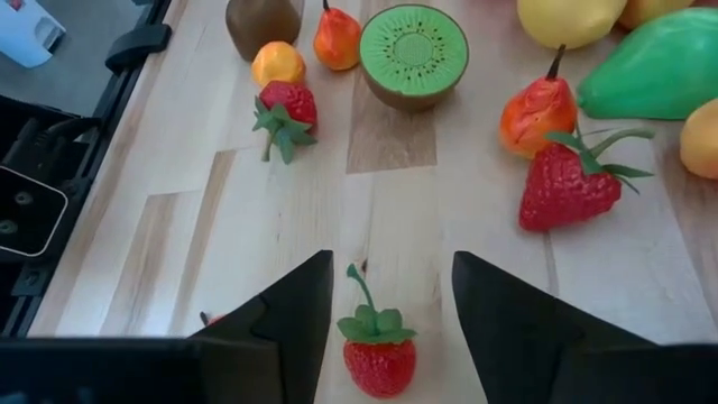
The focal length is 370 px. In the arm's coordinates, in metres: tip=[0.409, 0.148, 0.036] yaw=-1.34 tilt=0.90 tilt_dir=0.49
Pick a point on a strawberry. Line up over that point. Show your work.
Strawberry: pixel (379, 349)
Going straight down, the gripper lands at: (420, 301)
Error right in the image ~ -0.014 m
Error up in the image ~ -0.019 m
Image right, in the arm's axes = (cos(yaw), sin(yaw)) = (cos(-1.34), sin(-1.34)) = (0.229, -0.973)
Image up, in the arm's axes = (-sin(yaw), cos(yaw)) = (0.973, 0.229)
Move = error right * image right + error up * image up = -0.014 * (0.229, -0.973) + (-0.019) * (0.973, 0.229) = (-0.022, 0.009) m
Target = tip + move = (0.409, 0.148) + (-0.022, 0.009) = (0.387, 0.157) m
Distance to move = sqrt((-0.022)**2 + 0.009**2) = 0.024 m
Lined up to begin with (within 0.02 m)? 0.024 >= 0.02, so no
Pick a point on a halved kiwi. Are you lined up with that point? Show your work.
Halved kiwi: pixel (412, 45)
Going straight down, the gripper lands at: (420, 301)
Error right in the image ~ 0.011 m (as if seen from straight overhead; perspective puts the point's pixel left of the landing spot)
Error up in the image ~ 0.108 m
Image right, in the arm's axes = (cos(yaw), sin(yaw)) = (cos(-1.34), sin(-1.34)) = (0.229, -0.973)
Image up, in the arm's axes = (-sin(yaw), cos(yaw)) = (0.973, 0.229)
Move = error right * image right + error up * image up = 0.011 * (0.229, -0.973) + 0.108 * (0.973, 0.229) = (0.108, 0.014) m
Target = tip + move = (0.409, 0.148) + (0.108, 0.014) = (0.517, 0.162) m
Distance to move = sqrt(0.108**2 + 0.014**2) = 0.109 m
Lined up (within 0.02 m)? 0.109 >= 0.02, so no
